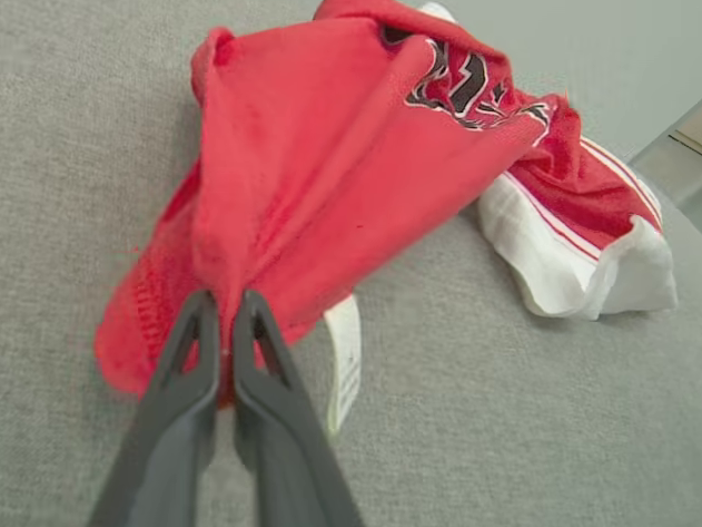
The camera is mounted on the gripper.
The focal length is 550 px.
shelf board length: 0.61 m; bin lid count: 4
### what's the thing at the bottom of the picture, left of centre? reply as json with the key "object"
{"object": "gripper fingers"}

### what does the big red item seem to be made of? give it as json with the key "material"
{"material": "fabric"}

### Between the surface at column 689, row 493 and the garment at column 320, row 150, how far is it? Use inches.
9.4 in

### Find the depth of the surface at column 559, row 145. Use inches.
13.5 in

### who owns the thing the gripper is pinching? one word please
unknown

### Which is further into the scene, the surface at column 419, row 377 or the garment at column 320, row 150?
the surface at column 419, row 377

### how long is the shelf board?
0.61 m long

